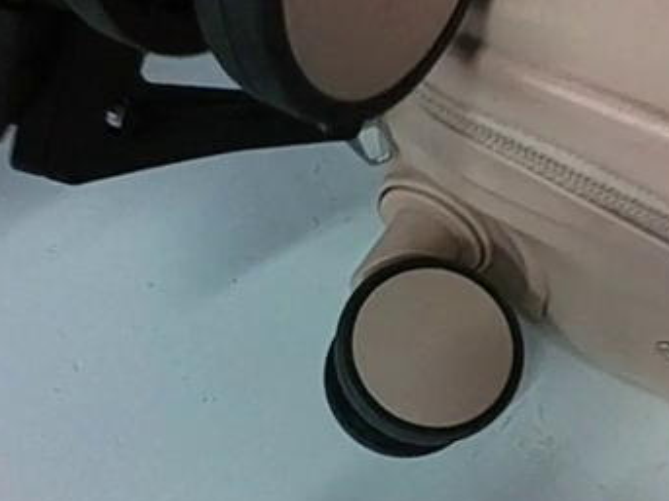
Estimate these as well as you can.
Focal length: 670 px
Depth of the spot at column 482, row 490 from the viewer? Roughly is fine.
Approximately 21 centimeters
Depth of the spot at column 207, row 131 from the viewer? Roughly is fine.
Approximately 16 centimeters
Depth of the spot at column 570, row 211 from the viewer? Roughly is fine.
Approximately 14 centimeters
